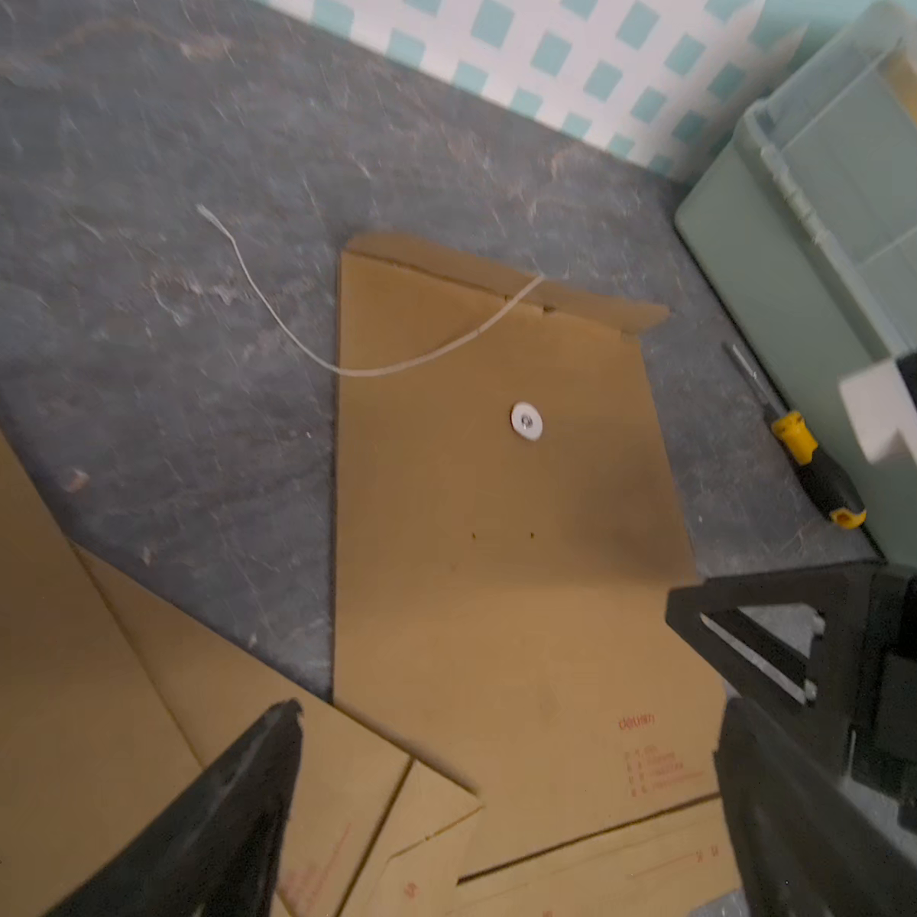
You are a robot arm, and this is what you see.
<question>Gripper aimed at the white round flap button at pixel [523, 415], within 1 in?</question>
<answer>no</answer>
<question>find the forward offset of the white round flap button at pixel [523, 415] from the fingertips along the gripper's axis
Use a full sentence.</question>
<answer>Looking down the gripper's axis, the fingertips are behind the white round flap button at pixel [523, 415] by 0.245 m.</answer>
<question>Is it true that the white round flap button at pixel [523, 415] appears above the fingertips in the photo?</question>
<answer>Yes.</answer>
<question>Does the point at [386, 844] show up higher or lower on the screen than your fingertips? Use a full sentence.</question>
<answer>The point at [386, 844] is lower in the photo.</answer>
